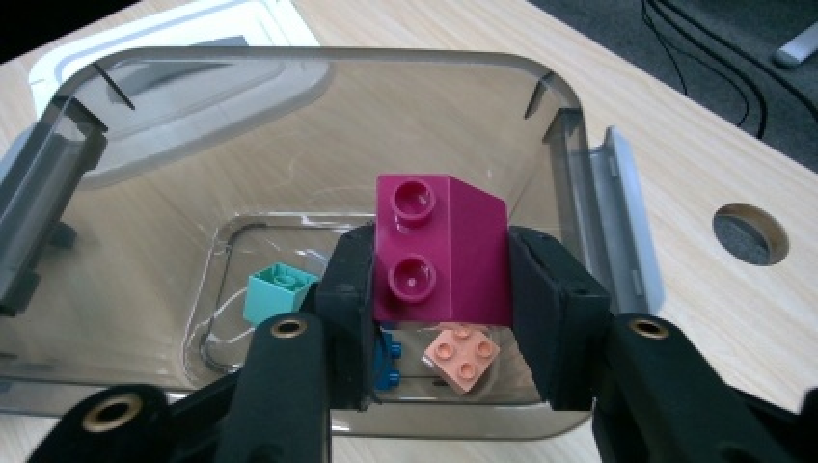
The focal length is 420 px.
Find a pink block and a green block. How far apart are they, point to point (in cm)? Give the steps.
Pink block: at (440, 220), depth ≈ 9.1 cm
Green block: at (280, 284), depth ≈ 25.3 cm
Gap in the image plane ≈ 9.1 cm
Depth gap = 25.3 - 9.1 = 16.2 cm
Distance = sqrt(gap in the image plane^2 + depth gap^2) = sqrt(9.1^2 + 16.2^2) = 18.6 cm
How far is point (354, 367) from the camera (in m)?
0.074
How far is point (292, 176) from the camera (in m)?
0.285
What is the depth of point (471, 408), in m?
0.127
